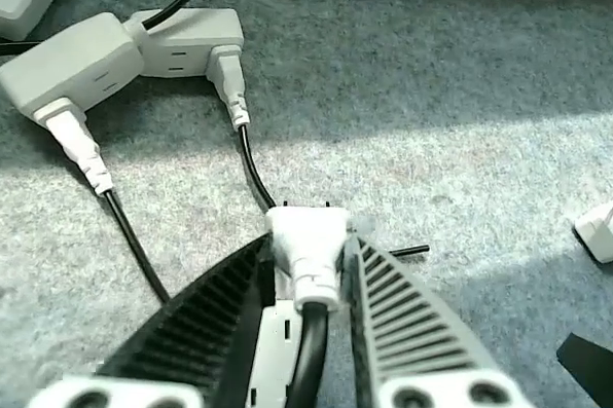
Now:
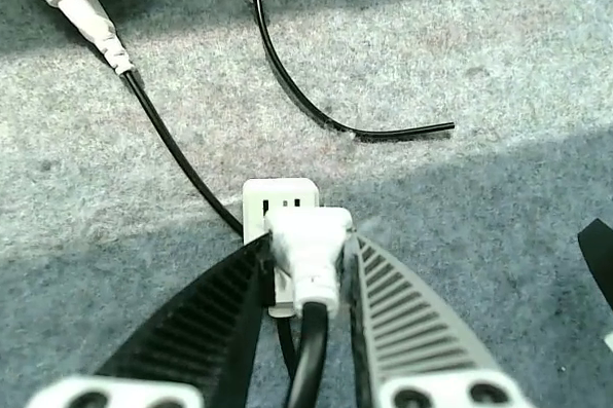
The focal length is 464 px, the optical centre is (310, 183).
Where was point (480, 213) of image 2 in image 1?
hidden
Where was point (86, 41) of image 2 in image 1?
[68, 161]
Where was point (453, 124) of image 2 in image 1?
[427, 247]
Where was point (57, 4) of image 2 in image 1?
[44, 123]
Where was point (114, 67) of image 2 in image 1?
[95, 186]
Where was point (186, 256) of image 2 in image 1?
hidden
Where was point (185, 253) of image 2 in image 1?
hidden
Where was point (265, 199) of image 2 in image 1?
hidden
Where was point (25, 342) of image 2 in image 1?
out of view
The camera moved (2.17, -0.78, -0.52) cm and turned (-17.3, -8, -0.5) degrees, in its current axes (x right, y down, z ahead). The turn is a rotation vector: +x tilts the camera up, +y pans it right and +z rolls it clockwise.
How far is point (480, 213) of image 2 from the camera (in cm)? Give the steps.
Match in image 1: hidden, so can't triangulate
Depth ~ 23.3 cm
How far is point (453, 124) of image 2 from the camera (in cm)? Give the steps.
Match in image 1: (427, 247)
Lens distortion: small
Corrected for the turn = (427, 247) rotated by (17.3, 8, 0.5) degrees = (500, 107)
Disparity in x = 500 - 453 = 47 px
Pixels from centre = 500 - 310 = 190 px
Depth = (focal length * move right - pixels from centre * move ahead) / disparity = (464 * 2.17 - 190 * (-0.52)) / 47 = (1006.88 - (-98.8)) / 47 = 1105.68 / 47 = 23.5 cm
